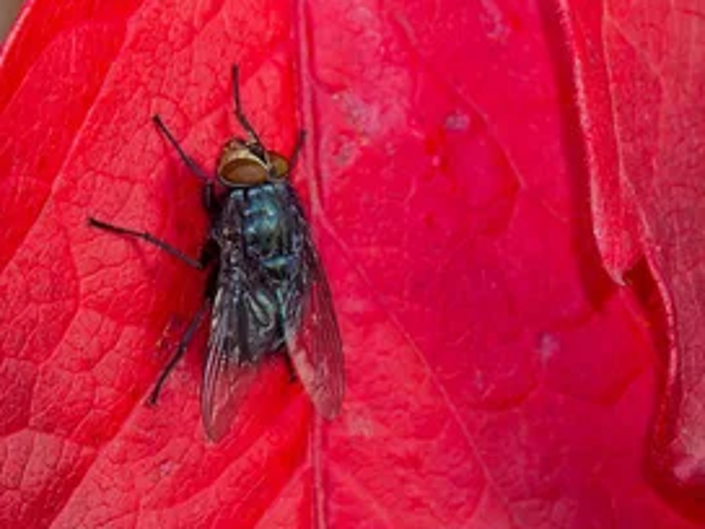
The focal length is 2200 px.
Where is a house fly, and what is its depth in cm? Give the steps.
Location: (252, 278)
Endpoints: (234, 66), (322, 416)
Apparent size = sqrt((322 - 234)**2 + (416 - 66)**2) = 361 px
True size ~ 1.3 cm
Depth = focal length * true size / apparent size = 2200 * 1.3 / 361 = 7.9 cm
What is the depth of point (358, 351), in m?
0.075
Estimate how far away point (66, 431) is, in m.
0.071
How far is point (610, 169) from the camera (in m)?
0.069
